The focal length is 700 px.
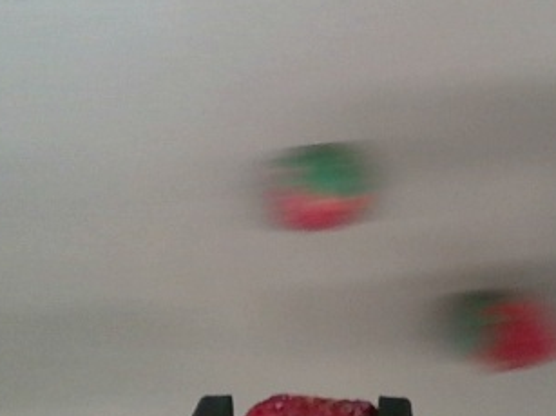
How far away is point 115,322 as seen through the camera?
31.1 centimetres

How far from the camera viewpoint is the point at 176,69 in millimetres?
276

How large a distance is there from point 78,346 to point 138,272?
0.045 m

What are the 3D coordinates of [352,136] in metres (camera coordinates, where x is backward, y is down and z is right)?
(-0.274, -0.028, 0.030)

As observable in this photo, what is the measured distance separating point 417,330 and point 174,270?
0.105 metres

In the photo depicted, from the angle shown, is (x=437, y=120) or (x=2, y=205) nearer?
(x=437, y=120)

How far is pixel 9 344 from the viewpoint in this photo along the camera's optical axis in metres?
0.321

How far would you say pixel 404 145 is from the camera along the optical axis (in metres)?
0.272

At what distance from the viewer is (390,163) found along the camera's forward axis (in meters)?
0.275

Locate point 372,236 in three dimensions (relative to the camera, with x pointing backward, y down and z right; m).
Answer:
(-0.284, 0.011, 0.039)

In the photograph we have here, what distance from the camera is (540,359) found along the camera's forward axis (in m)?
0.270

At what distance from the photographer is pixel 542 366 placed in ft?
0.951

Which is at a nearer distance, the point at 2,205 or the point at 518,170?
the point at 518,170

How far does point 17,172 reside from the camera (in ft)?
0.977

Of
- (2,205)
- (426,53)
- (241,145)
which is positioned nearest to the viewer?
(426,53)

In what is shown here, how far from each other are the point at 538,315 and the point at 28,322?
218mm

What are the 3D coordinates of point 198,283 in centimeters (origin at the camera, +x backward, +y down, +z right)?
(-30.1, 3.1, -3.3)

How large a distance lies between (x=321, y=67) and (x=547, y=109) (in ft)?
0.292

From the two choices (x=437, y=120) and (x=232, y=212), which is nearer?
(x=437, y=120)

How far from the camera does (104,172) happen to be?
29.2 centimetres

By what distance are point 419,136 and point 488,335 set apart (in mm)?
88

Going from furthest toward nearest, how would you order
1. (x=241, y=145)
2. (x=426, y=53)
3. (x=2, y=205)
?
(x=2, y=205) → (x=241, y=145) → (x=426, y=53)
